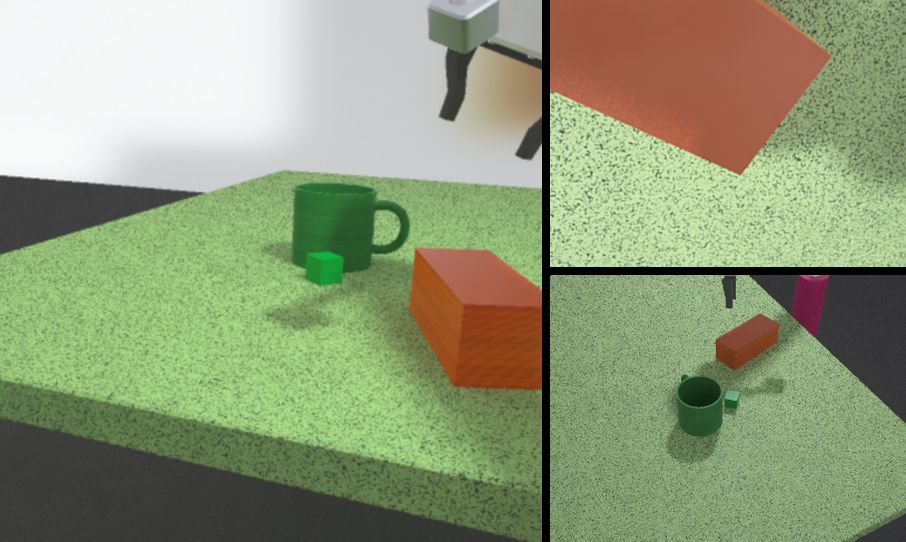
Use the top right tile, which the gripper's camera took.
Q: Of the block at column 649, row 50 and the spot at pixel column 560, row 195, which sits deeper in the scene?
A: the spot at pixel column 560, row 195
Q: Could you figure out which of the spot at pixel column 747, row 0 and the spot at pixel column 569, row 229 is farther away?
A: the spot at pixel column 569, row 229
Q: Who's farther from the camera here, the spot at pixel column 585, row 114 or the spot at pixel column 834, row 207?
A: the spot at pixel column 834, row 207
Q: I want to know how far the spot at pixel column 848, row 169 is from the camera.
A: 28.4 centimeters
